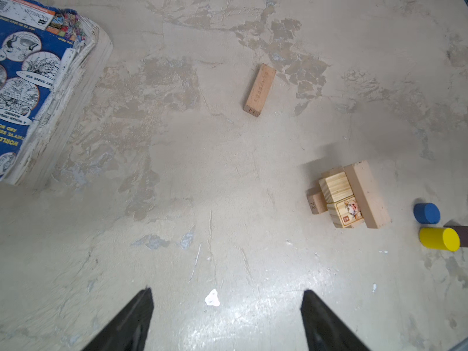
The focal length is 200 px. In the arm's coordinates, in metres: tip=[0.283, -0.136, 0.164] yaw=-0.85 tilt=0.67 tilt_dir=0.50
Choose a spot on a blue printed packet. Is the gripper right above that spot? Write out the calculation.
Blue printed packet: at (9, 91)
Spot straight below the gripper: (204, 237)
Gap right in the picture: about -0.211 m
Gap up in the picture: about 0.148 m
Picture right, in the arm's axes = (cos(yaw), sin(yaw)) = (cos(-0.85), sin(-0.85)) = (0.660, -0.751)
Picture up, in the arm's axes = (-sin(yaw), cos(yaw)) = (0.751, 0.660)
Move = gap right * picture right + gap up * picture up = -0.211 * (0.660, -0.751) + 0.148 * (0.751, 0.660) = (-0.028, 0.256) m
Goal = tip + move = (0.283, -0.136) + (-0.028, 0.256) = (0.255, 0.120) m
Distance to move = sqrt((-0.028)^2 + 0.256^2) = 0.258 m
Lined up (within 0.02 m)? 0.258 >= 0.02, so no
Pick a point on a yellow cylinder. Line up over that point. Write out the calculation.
Yellow cylinder: at (440, 238)
Spot straight below the gripper: (204, 237)
Gap right in the picture: about 0.334 m
Gap up in the picture: about -0.008 m
Picture right, in the arm's axes = (cos(yaw), sin(yaw)) = (cos(-0.85), sin(-0.85)) = (0.660, -0.751)
Picture up, in the arm's axes = (-sin(yaw), cos(yaw)) = (0.751, 0.660)
Move = gap right * picture right + gap up * picture up = 0.334 * (0.660, -0.751) + (-0.008) * (0.751, 0.660) = (0.214, -0.256) m
Goal = tip + move = (0.283, -0.136) + (0.214, -0.256) = (0.497, -0.392) m
Distance to move = sqrt(0.214^2 + (-0.256)^2) = 0.334 m
Already lined up (within 0.02 m)? 0.334 >= 0.02, so no
